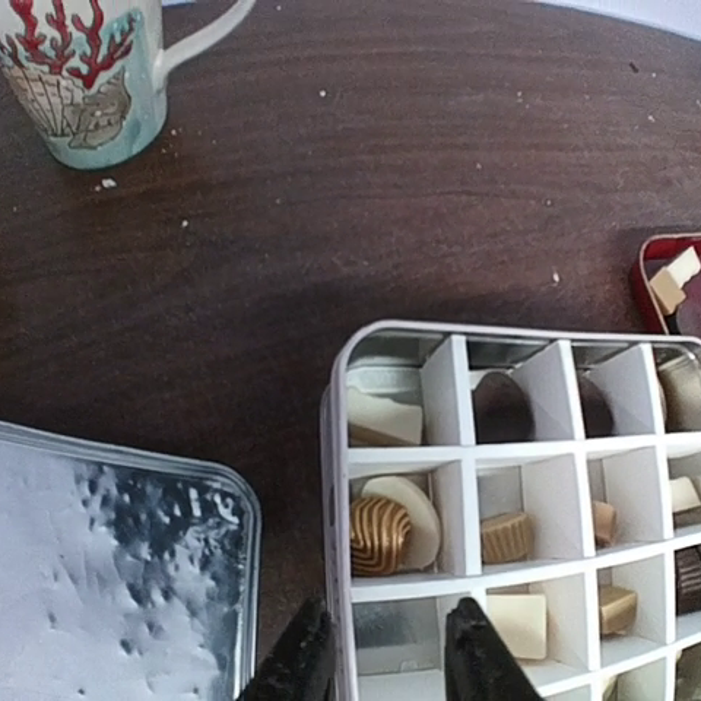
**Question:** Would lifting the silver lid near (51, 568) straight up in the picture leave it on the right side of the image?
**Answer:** no

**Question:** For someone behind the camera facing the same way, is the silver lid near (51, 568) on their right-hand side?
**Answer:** no

